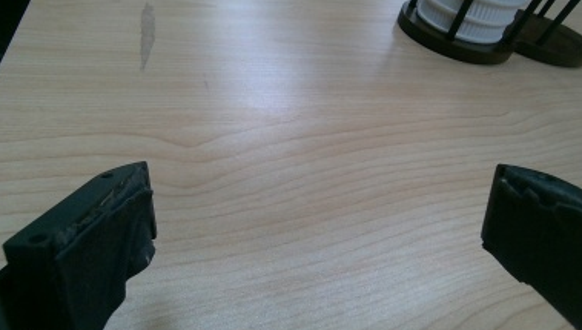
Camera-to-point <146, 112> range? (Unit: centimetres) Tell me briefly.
Maybe 17.1 cm.
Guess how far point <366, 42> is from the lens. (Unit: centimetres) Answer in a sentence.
Point <366, 42> sits about 27.7 cm away.
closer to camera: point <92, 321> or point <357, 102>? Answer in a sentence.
The closer one is point <92, 321>.
